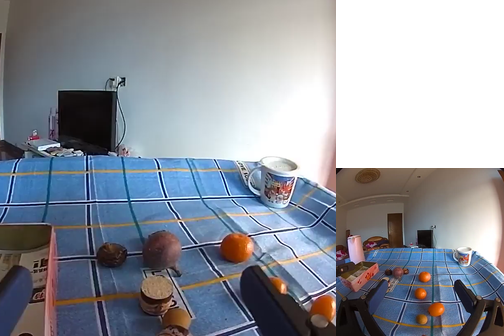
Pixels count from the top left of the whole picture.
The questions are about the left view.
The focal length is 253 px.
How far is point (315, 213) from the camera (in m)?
0.45
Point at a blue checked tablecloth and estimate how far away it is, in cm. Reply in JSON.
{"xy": [143, 198], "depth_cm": 49.6}
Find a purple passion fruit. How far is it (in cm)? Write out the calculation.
Location: (161, 249)
Endpoints: (141, 251), (181, 253)
Size in pixels = √((181 − 141)² + (253 − 251)²) = 40 px
Real size ≈ 4.8 cm
Depth = focal length × real size ÷ size in pixels = 253 × 4.8 ÷ 40 = 30.4 cm
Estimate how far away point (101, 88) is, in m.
1.93
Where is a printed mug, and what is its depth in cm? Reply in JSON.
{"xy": [277, 181], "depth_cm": 48.4}
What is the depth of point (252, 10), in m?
0.96
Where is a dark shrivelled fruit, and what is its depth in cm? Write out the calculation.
Location: (111, 254)
Endpoints: (96, 254), (127, 256)
Size in pixels = √((127 − 96)² + (256 − 254)²) = 31 px
Real size ≈ 3.9 cm
Depth = focal length × real size ÷ size in pixels = 253 × 3.9 ÷ 31 = 31.8 cm
